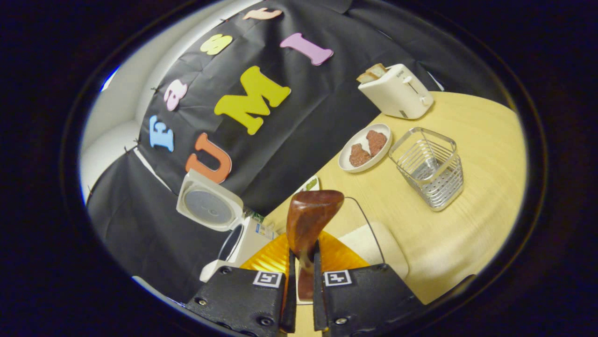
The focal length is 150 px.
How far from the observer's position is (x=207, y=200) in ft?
1.416

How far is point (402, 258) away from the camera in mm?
136

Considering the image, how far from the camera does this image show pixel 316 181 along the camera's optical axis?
0.572 meters

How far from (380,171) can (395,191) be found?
0.093 metres

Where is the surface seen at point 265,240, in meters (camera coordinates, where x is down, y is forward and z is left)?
(0.216, 0.364, 0.097)

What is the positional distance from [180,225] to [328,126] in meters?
1.289

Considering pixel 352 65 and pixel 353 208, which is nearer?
pixel 353 208

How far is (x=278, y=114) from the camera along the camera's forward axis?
2.505ft

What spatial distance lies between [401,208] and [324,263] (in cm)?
22.0

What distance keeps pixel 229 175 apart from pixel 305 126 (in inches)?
21.90

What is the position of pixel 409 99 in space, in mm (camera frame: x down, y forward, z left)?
(-207, 262, -279)

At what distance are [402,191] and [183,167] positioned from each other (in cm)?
108.7

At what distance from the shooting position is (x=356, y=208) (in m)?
0.328

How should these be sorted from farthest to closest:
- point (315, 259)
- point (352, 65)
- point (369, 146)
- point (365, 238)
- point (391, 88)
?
point (352, 65) → point (369, 146) → point (391, 88) → point (365, 238) → point (315, 259)

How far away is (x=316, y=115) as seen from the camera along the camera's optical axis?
2.477 ft

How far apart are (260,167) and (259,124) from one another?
0.291 metres

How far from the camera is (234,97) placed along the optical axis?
2.233 ft

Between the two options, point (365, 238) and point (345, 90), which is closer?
point (365, 238)

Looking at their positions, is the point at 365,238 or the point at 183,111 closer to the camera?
the point at 365,238

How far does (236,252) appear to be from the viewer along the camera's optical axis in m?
0.280

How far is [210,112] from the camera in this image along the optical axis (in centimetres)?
70.2

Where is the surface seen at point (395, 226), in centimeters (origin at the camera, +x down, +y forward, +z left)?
(10.8, 20.5, -16.5)

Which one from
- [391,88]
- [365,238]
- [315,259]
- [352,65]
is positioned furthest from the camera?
[352,65]
